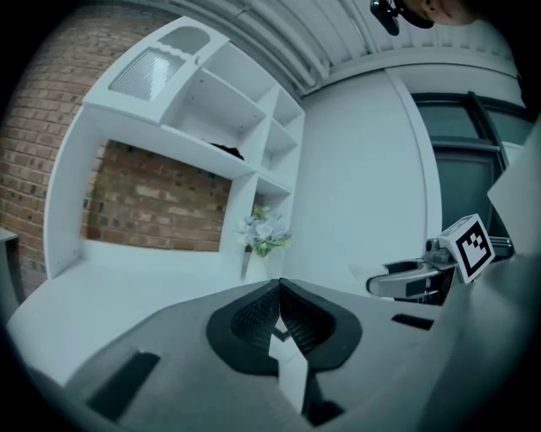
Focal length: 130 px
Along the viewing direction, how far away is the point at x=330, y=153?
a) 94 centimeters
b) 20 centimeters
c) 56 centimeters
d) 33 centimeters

a)

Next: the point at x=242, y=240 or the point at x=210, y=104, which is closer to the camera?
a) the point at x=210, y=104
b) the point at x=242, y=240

b)

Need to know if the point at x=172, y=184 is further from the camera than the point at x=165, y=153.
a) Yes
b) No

a)

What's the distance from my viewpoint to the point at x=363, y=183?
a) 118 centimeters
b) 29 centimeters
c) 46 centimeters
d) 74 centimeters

d)

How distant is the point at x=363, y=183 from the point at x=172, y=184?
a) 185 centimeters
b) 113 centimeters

b)

